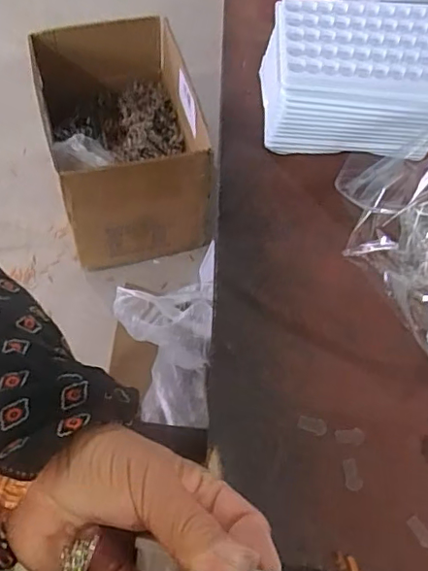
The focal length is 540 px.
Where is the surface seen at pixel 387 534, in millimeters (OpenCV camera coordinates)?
(98, 140, 309)

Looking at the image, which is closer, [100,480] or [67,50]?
[100,480]

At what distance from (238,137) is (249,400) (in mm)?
210

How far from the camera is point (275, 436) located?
0.332m

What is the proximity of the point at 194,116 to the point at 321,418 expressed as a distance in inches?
34.91

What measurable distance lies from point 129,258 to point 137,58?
0.432m

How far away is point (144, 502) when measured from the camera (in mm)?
210

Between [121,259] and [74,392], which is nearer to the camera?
[74,392]

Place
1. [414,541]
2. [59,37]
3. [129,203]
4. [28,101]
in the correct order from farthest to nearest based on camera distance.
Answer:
[28,101]
[59,37]
[129,203]
[414,541]

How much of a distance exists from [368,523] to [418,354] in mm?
112

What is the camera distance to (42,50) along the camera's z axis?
116.3cm

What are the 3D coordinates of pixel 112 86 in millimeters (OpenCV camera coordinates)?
(-229, -447, 1218)

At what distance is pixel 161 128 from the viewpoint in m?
1.196

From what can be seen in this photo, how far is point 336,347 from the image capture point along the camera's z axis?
355mm

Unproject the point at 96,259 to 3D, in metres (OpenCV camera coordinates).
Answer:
(-0.251, -0.055, 1.160)

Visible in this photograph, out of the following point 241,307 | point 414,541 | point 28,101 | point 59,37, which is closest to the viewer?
point 414,541

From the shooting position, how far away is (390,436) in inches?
13.12

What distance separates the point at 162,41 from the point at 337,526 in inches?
41.80

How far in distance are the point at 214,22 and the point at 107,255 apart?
817 millimetres

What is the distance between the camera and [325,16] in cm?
40.1

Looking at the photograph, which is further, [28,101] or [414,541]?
[28,101]

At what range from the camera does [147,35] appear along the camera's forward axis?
3.725 ft

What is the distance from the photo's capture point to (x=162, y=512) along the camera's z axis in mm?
206
